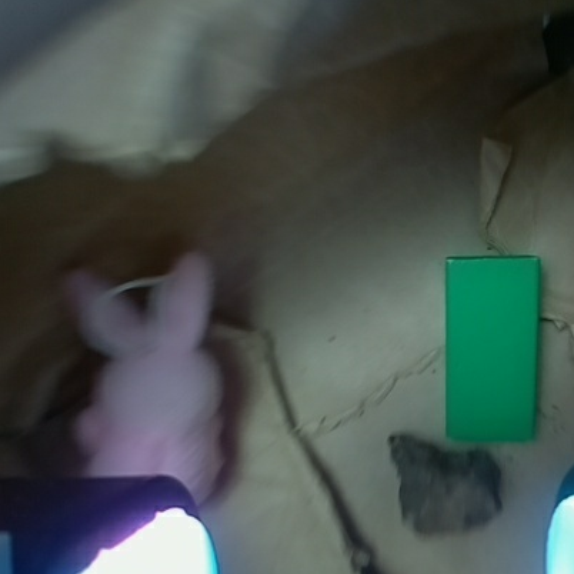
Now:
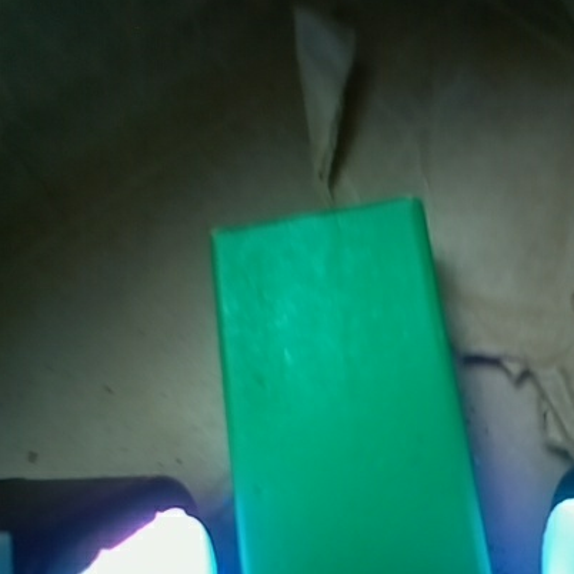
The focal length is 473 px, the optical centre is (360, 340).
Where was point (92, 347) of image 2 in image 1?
[354, 291]
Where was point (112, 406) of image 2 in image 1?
[367, 321]
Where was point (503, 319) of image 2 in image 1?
[561, 300]
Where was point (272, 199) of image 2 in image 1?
[450, 220]
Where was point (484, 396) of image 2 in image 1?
[546, 334]
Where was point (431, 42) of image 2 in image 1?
[550, 132]
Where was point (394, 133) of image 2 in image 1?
[521, 191]
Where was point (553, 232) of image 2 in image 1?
out of view
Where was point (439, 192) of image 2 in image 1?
[540, 229]
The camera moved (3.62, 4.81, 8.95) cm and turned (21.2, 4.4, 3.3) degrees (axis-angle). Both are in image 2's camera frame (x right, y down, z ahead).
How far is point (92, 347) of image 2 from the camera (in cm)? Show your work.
Match in image 1: (354, 291)
Lens distortion: too large to triangulate
Depth: about 8.9 cm
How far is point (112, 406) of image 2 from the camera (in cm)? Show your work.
Match in image 1: (367, 321)
Lens distortion: too large to triangulate
Depth: about 8.6 cm
